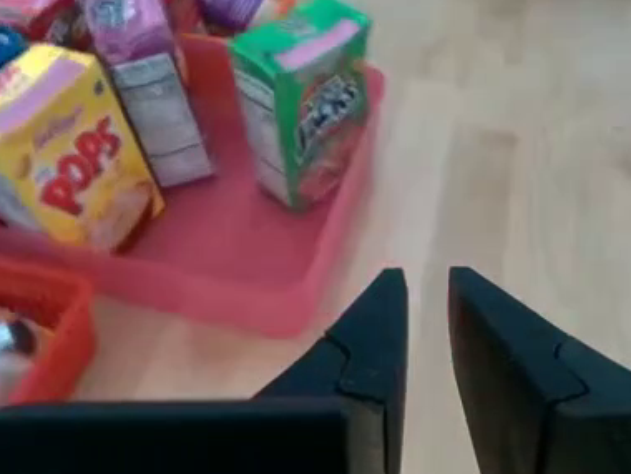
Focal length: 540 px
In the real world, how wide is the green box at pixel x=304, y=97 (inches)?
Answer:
Best guess: 2.9 in.
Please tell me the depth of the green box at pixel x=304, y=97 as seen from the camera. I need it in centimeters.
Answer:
Roughly 29.8 cm.
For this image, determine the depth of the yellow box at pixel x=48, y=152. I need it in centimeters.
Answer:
That's 26.6 cm.
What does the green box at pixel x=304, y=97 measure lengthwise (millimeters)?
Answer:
Roughly 121 mm.
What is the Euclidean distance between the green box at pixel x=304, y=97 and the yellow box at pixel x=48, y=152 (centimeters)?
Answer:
Straight line: 13.2 cm.
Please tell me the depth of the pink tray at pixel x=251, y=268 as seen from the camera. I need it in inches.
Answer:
About 13.4 in.
